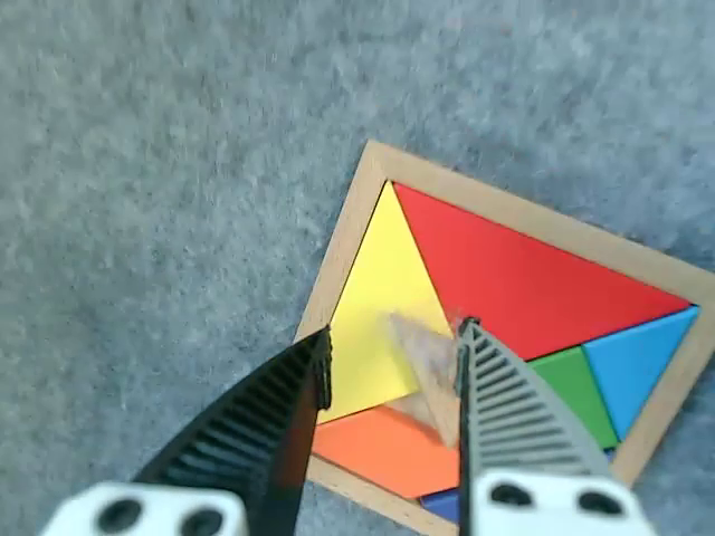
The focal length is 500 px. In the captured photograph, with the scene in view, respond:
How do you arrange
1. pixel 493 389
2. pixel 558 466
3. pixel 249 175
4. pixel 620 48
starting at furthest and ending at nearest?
pixel 249 175 > pixel 620 48 > pixel 493 389 > pixel 558 466

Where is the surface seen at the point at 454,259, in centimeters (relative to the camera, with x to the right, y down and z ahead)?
(3.1, -0.3, 16.2)

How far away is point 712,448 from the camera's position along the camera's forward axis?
163 mm

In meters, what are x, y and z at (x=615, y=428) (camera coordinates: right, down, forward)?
(0.081, 0.050, 0.160)

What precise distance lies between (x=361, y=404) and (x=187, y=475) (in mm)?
101

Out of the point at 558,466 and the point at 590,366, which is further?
the point at 590,366

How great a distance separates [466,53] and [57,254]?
6.70 inches

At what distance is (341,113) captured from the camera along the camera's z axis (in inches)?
6.65

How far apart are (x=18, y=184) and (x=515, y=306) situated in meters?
0.193

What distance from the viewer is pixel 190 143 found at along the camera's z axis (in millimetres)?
181

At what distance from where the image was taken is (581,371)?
0.522ft

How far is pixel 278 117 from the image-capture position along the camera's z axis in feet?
0.569

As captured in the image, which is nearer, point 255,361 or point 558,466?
point 558,466

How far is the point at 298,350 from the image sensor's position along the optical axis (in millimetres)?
122

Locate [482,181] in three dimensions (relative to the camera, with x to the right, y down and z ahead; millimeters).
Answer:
(40, -28, 163)

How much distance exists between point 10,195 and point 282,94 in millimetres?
120

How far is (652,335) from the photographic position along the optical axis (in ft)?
0.503

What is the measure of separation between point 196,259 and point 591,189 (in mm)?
139

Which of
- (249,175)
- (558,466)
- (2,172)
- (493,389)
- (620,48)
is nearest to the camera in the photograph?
(558,466)

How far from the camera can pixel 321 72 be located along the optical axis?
0.168 m

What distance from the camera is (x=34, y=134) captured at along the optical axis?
194 millimetres

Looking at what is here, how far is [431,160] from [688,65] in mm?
78

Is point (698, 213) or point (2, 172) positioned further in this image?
point (2, 172)
